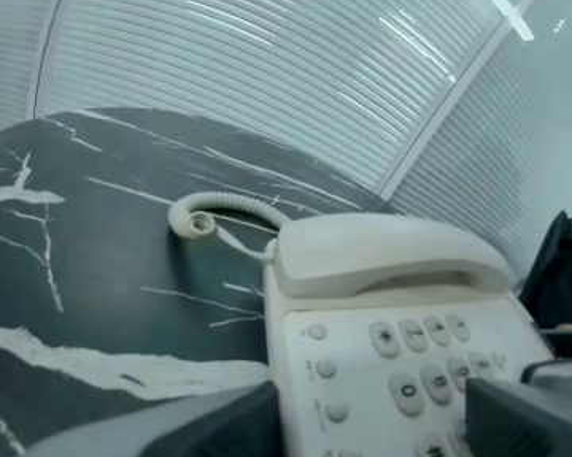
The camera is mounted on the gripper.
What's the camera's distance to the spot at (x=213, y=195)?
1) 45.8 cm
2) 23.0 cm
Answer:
2
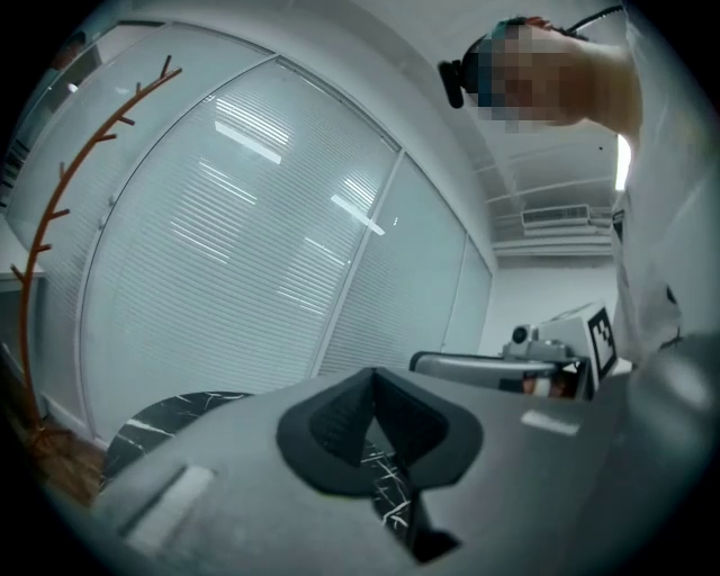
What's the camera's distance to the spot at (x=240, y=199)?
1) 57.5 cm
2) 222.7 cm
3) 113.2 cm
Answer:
1
